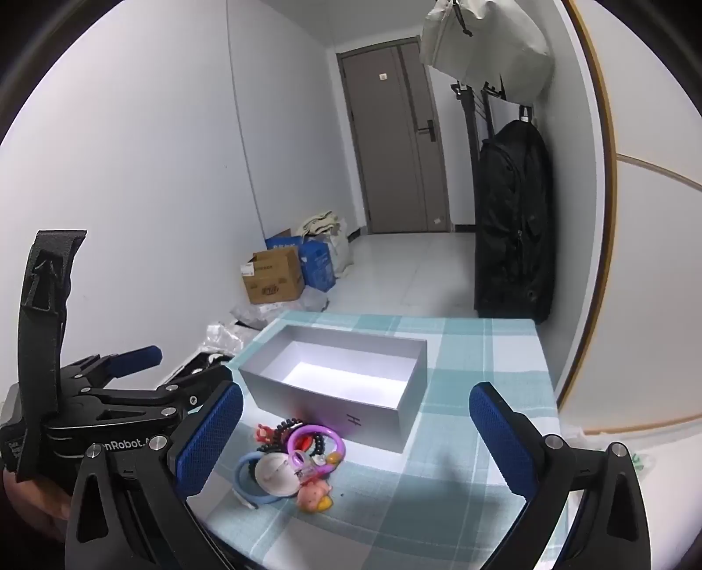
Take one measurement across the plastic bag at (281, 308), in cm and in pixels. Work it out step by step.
Actual size ≈ 48.0 cm
Edge pixels: (237, 319), (328, 297)
Size in pixels = √((328 − 237)² + (319 − 297)²) = 94 px
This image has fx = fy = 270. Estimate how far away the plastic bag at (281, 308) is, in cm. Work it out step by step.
Distance from the camera = focal length × actual size ÷ size in pixels = 270 × 48.0 ÷ 94 = 137.9 cm
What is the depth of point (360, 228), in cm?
274.6
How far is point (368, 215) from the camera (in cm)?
266.3
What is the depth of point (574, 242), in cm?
33.0
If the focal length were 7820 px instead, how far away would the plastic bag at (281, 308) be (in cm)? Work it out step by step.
Distance from the camera = focal length × actual size ÷ size in pixels = 7820 × 48.0 ÷ 94 = 3993.2 cm
